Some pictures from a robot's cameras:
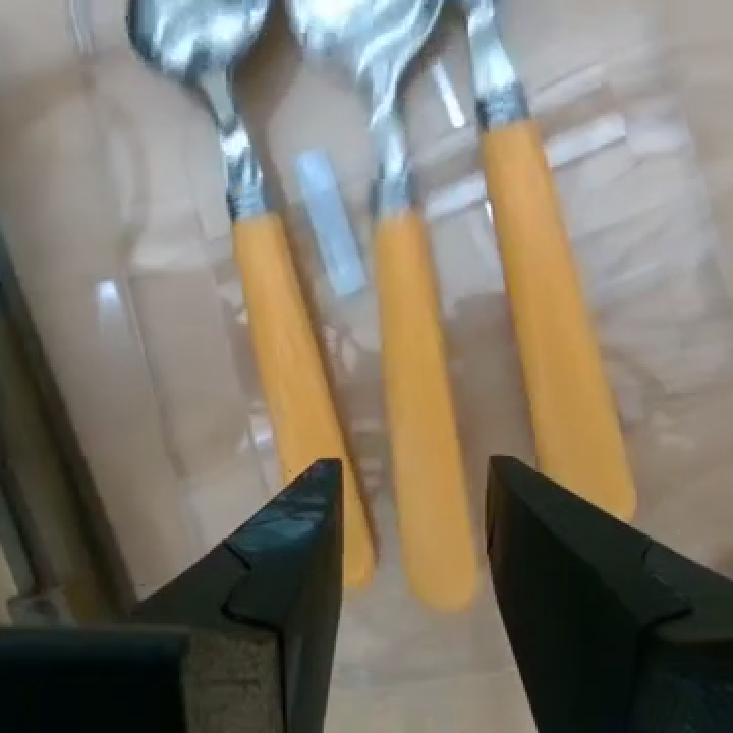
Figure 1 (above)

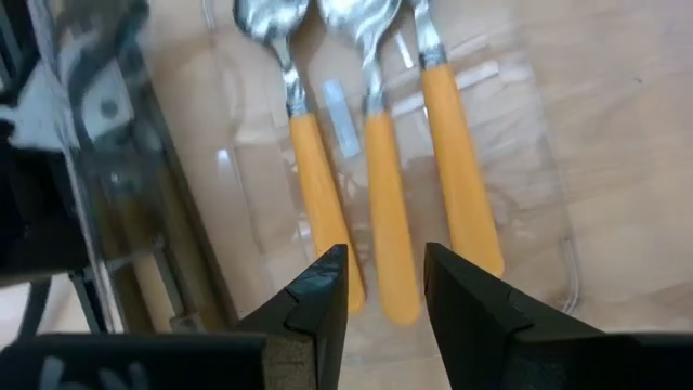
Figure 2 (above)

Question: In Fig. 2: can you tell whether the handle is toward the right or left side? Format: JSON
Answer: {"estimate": "right"}

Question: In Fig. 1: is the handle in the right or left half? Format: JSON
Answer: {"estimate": "right"}

